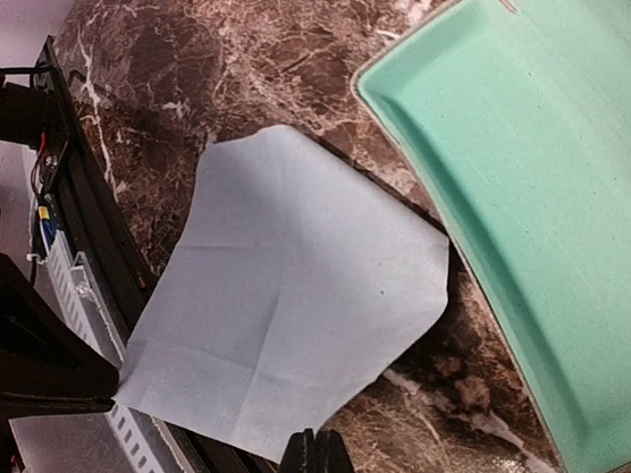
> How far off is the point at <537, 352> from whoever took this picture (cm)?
Roughly 10.4cm
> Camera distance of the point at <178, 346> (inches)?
Roughly 6.3in
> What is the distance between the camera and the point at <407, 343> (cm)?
Roughly 13.0cm
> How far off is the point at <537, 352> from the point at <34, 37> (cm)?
Roughly 67.4cm
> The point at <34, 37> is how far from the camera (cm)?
Roughly 42.6cm
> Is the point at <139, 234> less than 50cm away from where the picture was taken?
Yes
